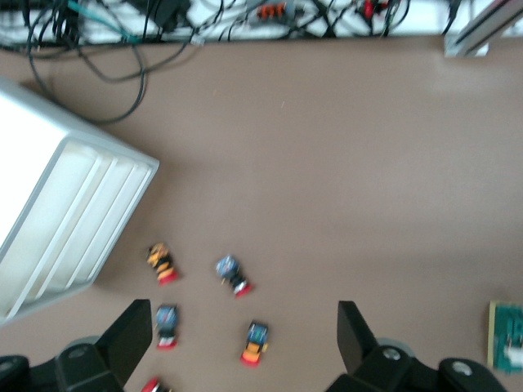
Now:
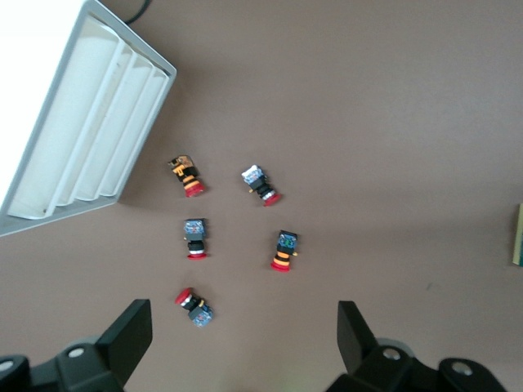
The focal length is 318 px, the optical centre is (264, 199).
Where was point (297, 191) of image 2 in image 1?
[268, 282]
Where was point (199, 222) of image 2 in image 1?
[171, 310]
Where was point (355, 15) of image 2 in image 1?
[325, 121]
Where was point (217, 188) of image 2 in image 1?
[191, 275]
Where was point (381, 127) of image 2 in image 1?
[350, 224]
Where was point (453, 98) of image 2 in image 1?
[419, 199]
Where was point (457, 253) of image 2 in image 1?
[429, 351]
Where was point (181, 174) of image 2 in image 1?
[156, 261]
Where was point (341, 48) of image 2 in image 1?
[313, 150]
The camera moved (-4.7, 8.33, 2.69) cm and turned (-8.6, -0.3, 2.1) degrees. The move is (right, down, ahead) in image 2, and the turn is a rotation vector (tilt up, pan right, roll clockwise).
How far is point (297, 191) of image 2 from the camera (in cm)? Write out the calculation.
Match in image 1: (268, 282)
Lens distortion: small
Without the rotation = (268, 282) rotated by (8.6, 0.3, -2.1) degrees = (272, 232)
Disparity in y = 232 - 191 = 41 px
Pixels from centre = 232 - 199 = 33 px
Depth = (focal length × move down - pixels from centre × move ahead) / disparity = (318 × 8.33 - 33 × 2.69) / 41 = (2648.94 - 88.77) / 41 = 2560.17 / 41 = 62.4 cm
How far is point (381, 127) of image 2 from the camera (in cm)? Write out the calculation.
Match in image 1: (350, 224)
Lens distortion: small
Without the rotation = (350, 224) rotated by (8.6, 0.3, -2.1) degrees = (352, 173)
Disparity in y = 173 - 127 = 46 px
Pixels from centre = 173 - 199 = -26 px
Depth = (focal length × move down - pixels from centre × move ahead) / disparity = (318 × 8.33 - (-26) × 2.69) / 46 = (2648.94 - (-69.94)) / 46 = 2718.88 / 46 = 59.1 cm
